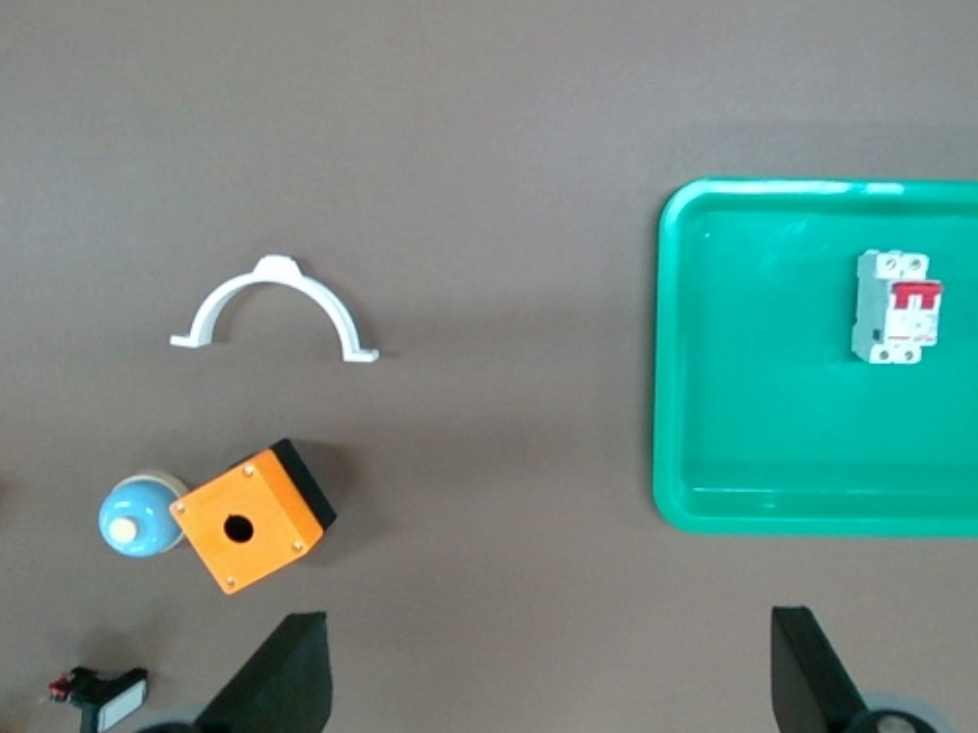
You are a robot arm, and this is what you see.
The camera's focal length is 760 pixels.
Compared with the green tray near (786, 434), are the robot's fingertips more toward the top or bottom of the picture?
bottom

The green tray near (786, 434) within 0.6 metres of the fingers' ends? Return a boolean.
true

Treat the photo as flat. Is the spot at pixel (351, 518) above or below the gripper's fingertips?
above

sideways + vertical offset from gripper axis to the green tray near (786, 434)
right by 0.159 metres, down by 0.055 metres

